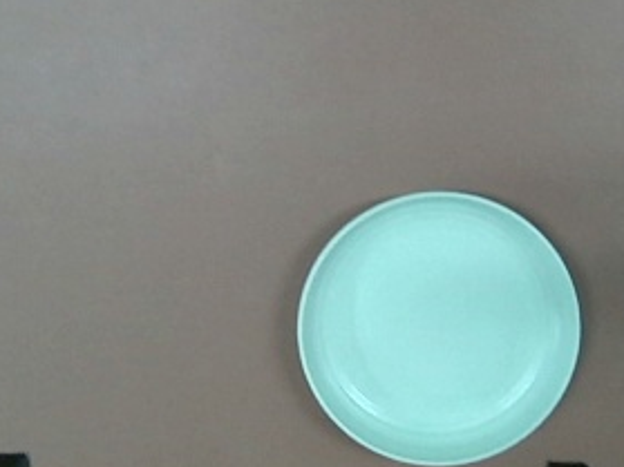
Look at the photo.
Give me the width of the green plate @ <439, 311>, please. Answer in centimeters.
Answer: ~19.9cm
